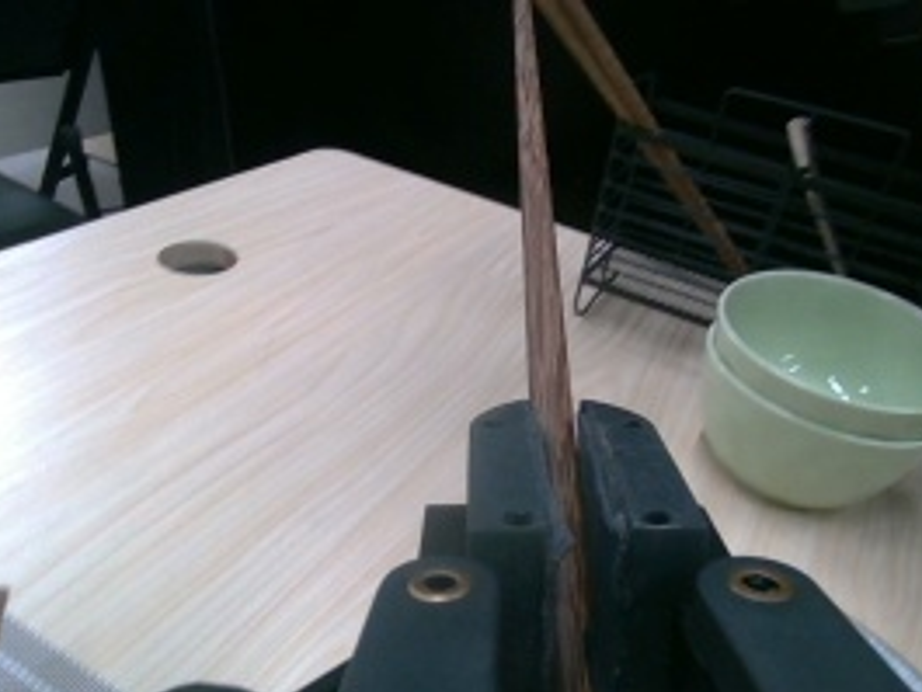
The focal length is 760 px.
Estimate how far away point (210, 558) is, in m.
0.300
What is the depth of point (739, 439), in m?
0.364
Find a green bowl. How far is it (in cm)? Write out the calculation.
Pixel: (819, 467)
Edge pixels: (702, 401), (895, 482)
Size in pixels = √((895 − 702)² + (482 − 401)²) = 209 px
Actual size ≈ 9.5 cm
Depth = focal length × actual size ÷ size in pixels = 760 × 9.5 ÷ 209 = 34.5 cm
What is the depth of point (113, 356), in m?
0.395
